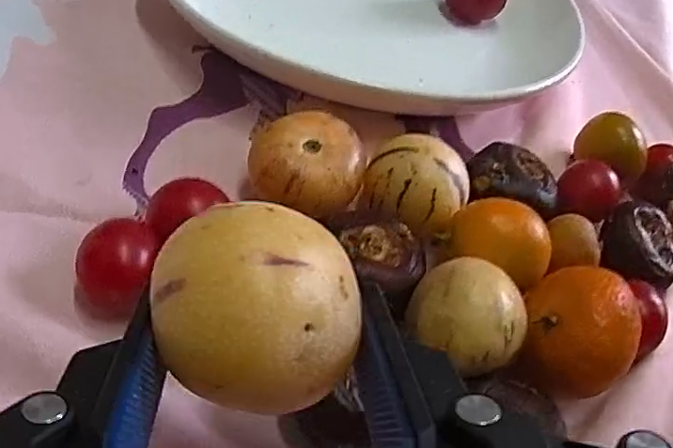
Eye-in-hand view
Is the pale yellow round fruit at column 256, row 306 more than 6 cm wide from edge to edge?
no

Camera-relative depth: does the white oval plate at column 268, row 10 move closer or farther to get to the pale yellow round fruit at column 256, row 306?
closer

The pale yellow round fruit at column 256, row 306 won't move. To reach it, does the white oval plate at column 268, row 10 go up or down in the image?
down

